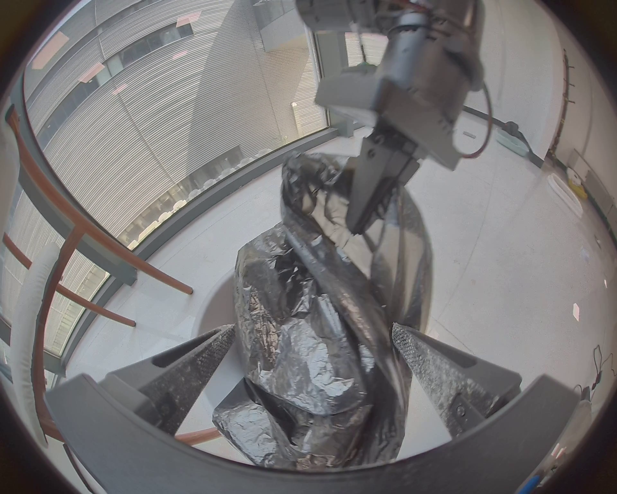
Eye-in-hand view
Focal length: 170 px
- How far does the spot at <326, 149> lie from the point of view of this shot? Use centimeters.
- About 88.9 centimeters.
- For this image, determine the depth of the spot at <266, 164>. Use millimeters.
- Depth: 805 millimeters.
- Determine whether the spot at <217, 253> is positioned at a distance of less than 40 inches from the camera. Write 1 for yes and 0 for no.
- 1
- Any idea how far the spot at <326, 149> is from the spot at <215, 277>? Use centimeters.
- Estimated: 88.0 centimeters.
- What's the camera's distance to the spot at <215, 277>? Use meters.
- I'd say 0.506 meters.
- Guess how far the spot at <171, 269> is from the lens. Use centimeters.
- I'd say 56.6 centimeters.
